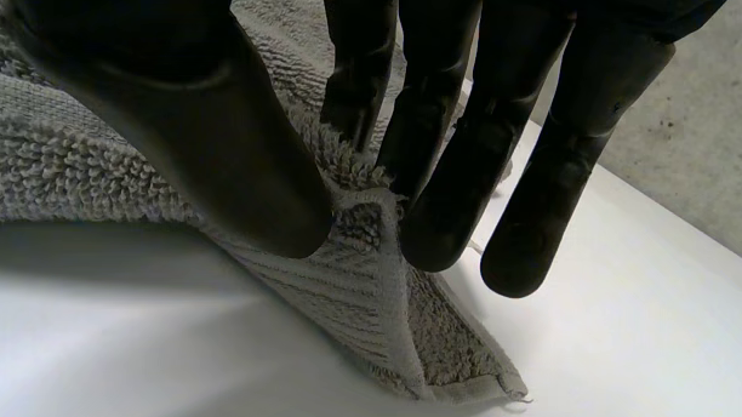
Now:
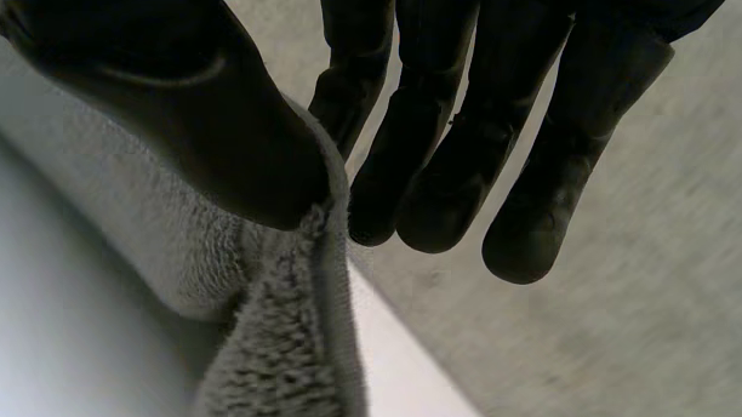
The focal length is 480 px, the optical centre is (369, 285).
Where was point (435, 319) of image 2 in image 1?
[681, 173]
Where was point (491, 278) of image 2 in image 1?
out of view
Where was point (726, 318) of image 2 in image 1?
out of view
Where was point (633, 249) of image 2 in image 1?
out of view
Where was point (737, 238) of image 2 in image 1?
out of view
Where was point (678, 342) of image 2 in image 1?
out of view
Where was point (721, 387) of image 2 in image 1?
out of view
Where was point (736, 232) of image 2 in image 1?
out of view
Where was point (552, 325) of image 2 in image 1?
out of view
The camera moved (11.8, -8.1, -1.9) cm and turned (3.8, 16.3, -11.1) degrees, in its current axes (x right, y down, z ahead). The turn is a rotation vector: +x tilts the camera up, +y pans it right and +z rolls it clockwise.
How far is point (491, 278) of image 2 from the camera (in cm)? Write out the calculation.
Match in image 1: out of view, so can't triangulate
Estimated depth ≈ 62.7 cm
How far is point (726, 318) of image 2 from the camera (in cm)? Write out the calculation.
Match in image 1: out of view, so can't triangulate
Estimated depth ≈ 52.2 cm
